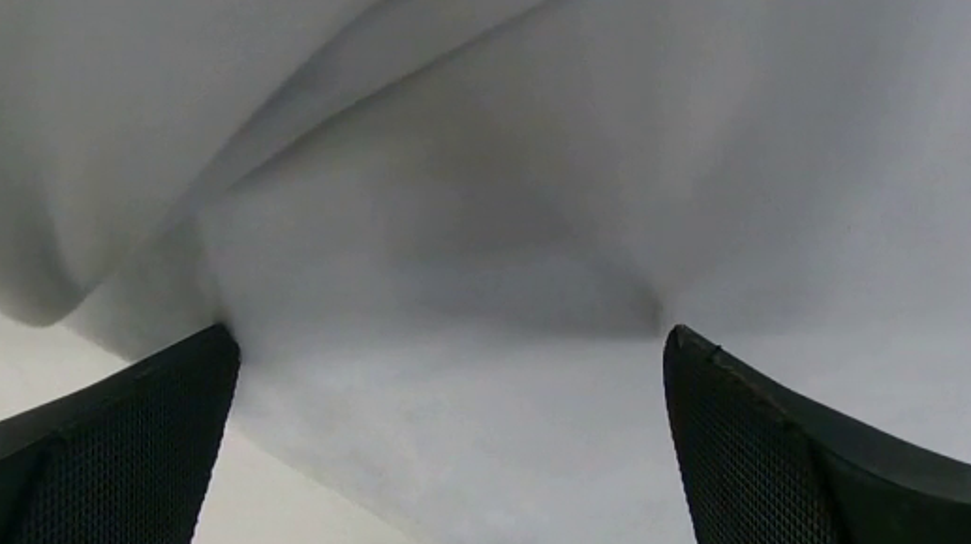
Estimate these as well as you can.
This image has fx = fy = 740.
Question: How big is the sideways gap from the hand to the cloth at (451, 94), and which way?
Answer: 2 mm right

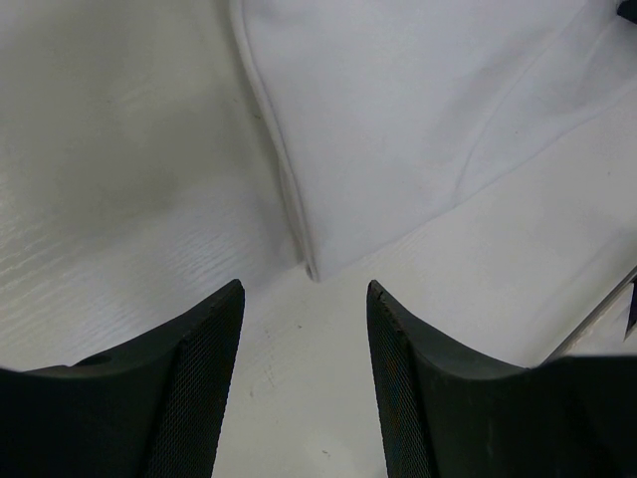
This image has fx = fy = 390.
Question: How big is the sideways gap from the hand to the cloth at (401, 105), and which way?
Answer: 52 mm right

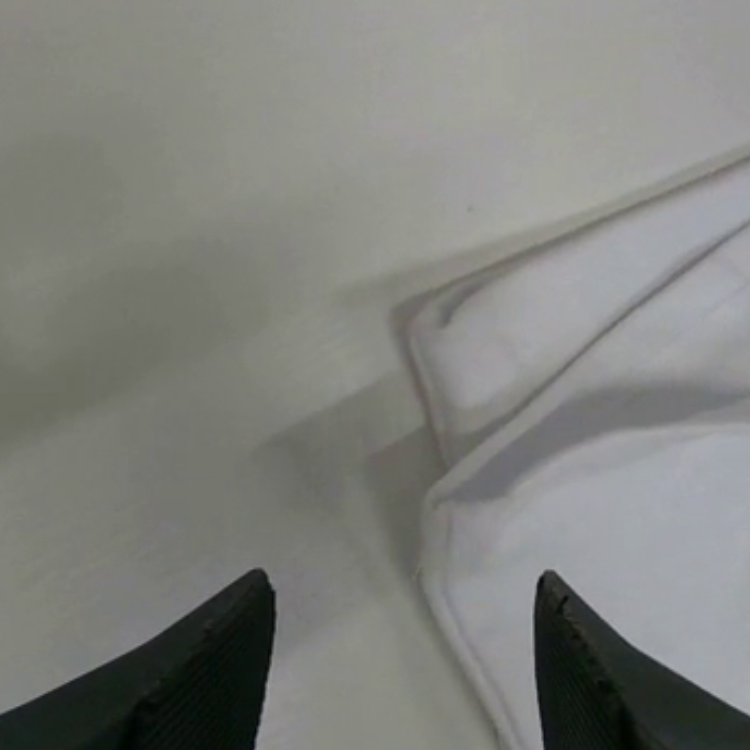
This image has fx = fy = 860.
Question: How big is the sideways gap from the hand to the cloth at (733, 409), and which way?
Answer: 106 mm right

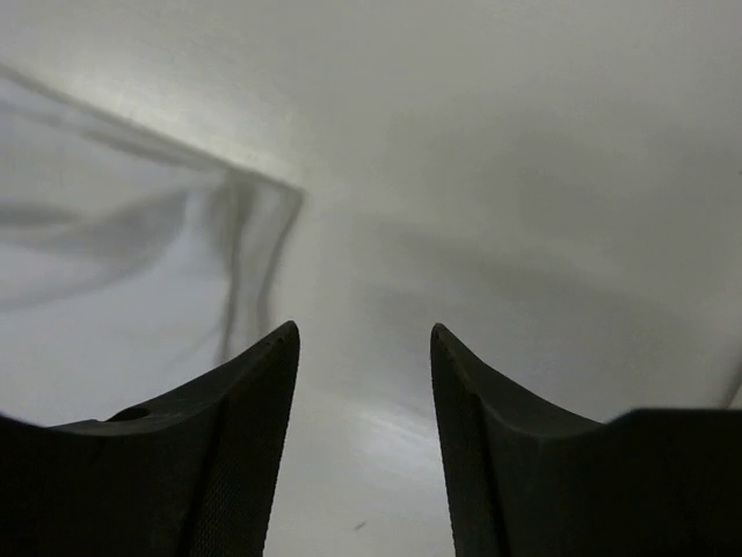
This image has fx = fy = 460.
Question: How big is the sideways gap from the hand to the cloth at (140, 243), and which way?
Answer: 104 mm left

